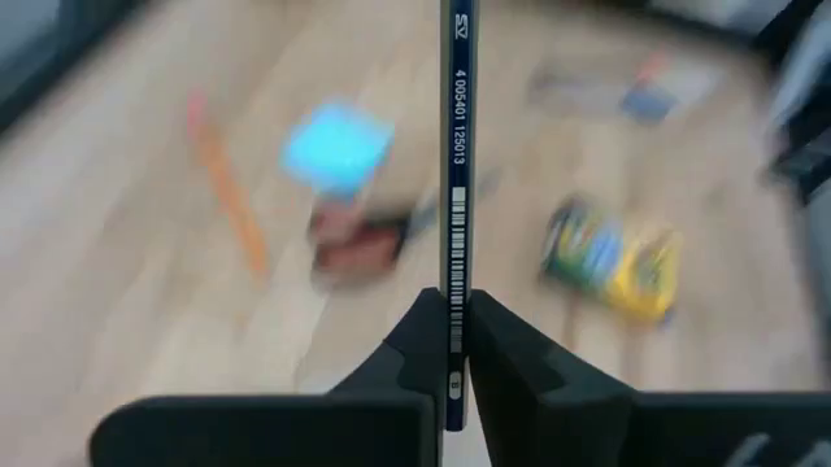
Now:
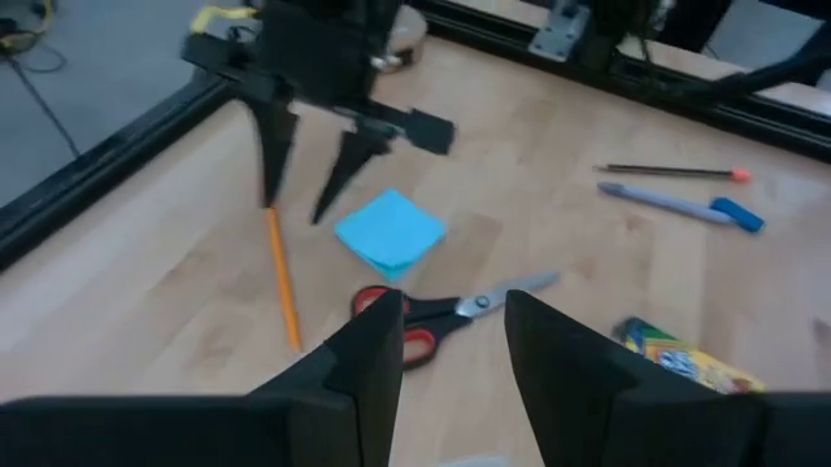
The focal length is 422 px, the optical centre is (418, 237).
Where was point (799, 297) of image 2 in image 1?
[698, 171]
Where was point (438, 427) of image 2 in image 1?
hidden
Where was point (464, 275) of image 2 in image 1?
[415, 178]
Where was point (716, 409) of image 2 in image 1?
on the gripper
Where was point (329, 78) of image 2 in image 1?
moved
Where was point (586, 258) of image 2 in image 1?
[524, 155]
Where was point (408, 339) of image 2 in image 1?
[371, 242]
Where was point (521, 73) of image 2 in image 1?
out of view
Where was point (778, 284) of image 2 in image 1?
[682, 162]
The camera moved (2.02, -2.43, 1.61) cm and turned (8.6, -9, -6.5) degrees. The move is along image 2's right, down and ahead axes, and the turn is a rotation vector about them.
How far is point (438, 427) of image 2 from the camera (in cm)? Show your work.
In image 1: hidden, so can't triangulate
Depth by eye ≈ 29.4 cm
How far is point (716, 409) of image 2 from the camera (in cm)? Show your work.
In image 1: it moves with the camera, so can't triangulate
Depth by eye ≈ 4.1 cm
